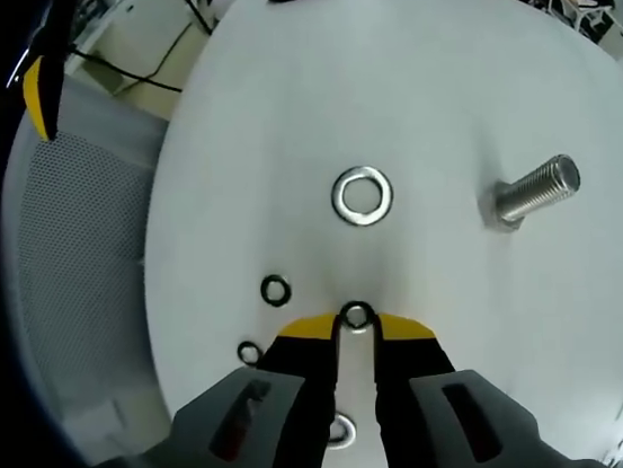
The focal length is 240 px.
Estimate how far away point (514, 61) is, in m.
0.165
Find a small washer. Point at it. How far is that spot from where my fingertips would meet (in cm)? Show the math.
Where the fingertips would meet: at (355, 320), depth ≈ 12.5 cm
Small washer: at (359, 173), depth ≈ 14.0 cm
Forward = object depth − fingertip depth = 14.0 − 12.5 = 1.5 cm
Right of the fingertips ≈ 0.3 cm
Down from the fingertips ≈ -8.4 cm
Total distance = √(forward² + right² + down²) = √(1.5² + 0.3² + (-8.4)²) = 8.5 cm
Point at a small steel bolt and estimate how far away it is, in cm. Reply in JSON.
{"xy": [553, 183], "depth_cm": 7.3}
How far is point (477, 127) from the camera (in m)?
0.146
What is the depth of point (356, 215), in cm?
13.4
